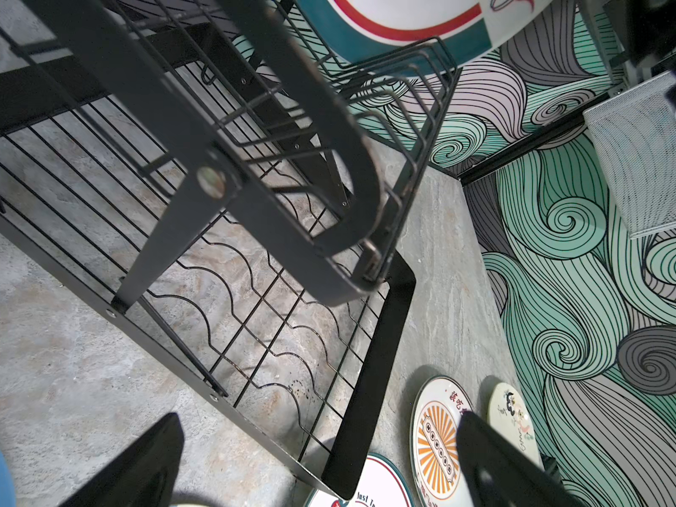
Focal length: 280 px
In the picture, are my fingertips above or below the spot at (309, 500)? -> above
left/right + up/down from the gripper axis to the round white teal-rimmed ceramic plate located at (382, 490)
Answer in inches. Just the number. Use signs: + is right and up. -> (3.1, -12.1)
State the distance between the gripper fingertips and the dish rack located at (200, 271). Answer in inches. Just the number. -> 9.2
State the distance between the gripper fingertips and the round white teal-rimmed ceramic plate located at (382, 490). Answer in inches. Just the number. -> 13.4
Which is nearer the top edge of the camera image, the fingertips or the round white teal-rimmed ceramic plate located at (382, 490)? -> the fingertips
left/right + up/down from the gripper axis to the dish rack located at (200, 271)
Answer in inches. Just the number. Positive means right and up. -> (-4.8, -2.1)
